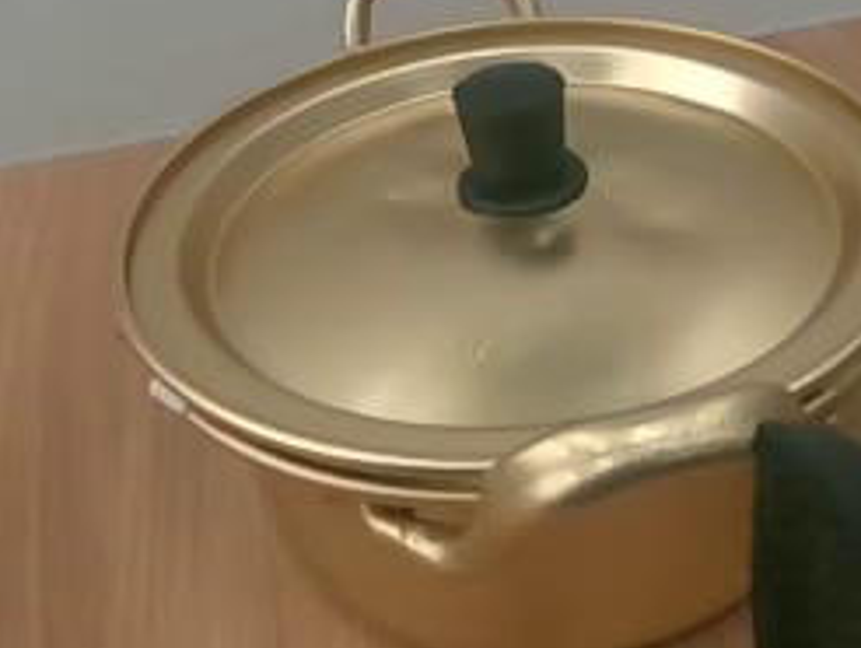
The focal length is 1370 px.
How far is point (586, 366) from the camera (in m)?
0.25
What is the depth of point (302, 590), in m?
0.30
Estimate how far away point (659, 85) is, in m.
0.35
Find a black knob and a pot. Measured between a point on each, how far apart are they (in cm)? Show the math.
Black knob: pixel (516, 138), depth ≈ 27.7 cm
Pot: pixel (593, 569), depth ≈ 24.9 cm
Offset in the image plane ≈ 8.1 cm
Depth offset = 27.7 − 24.9 = 2.8 cm
Total distance = √(offset in the image plane² + depth offset²) = √(8.1² + 2.8²) = 8.6 cm
